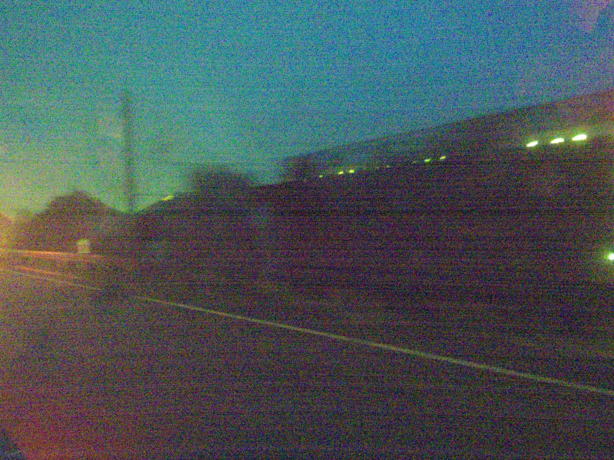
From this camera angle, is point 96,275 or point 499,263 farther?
point 96,275

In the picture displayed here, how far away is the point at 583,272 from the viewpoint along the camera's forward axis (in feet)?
16.5

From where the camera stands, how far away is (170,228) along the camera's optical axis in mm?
10798

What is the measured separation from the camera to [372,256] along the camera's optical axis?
22.6ft

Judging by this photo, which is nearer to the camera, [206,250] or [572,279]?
[572,279]

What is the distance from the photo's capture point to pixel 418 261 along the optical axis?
6.29m

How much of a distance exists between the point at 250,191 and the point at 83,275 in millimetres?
8762

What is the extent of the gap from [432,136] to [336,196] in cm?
194

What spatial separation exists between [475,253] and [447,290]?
735mm

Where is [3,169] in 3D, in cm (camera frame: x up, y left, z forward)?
(54, 278, 339)

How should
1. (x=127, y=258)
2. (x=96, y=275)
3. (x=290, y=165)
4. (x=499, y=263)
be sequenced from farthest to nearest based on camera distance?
(x=96, y=275) → (x=127, y=258) → (x=290, y=165) → (x=499, y=263)

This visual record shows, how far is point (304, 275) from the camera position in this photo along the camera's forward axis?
23.9 ft

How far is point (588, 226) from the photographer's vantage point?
5.01 m

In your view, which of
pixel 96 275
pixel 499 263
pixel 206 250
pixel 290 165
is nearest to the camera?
pixel 499 263

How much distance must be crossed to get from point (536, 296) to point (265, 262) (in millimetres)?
5132

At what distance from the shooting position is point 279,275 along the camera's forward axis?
775cm

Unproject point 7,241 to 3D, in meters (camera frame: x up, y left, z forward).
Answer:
(-0.73, 19.50, 24.10)

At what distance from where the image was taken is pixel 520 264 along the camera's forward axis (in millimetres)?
5482

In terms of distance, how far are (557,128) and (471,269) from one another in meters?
2.14

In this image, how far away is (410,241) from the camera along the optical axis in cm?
644

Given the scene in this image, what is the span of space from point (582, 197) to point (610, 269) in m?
0.91

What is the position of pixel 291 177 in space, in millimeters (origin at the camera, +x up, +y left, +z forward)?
(1048, 319, 7891)

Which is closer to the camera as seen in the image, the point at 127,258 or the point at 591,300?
the point at 591,300
